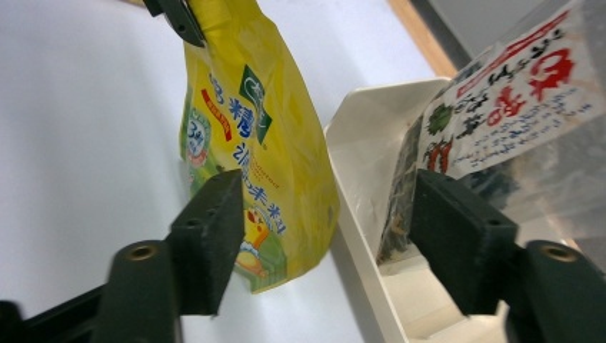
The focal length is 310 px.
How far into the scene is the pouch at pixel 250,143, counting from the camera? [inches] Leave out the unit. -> 6.0
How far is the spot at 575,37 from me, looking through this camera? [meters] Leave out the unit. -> 0.158
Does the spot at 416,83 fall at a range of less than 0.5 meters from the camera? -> Yes.
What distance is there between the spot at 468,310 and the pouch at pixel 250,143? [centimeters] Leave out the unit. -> 11.2
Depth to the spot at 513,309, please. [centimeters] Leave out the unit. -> 6.6
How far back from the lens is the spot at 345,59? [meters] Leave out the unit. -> 0.402
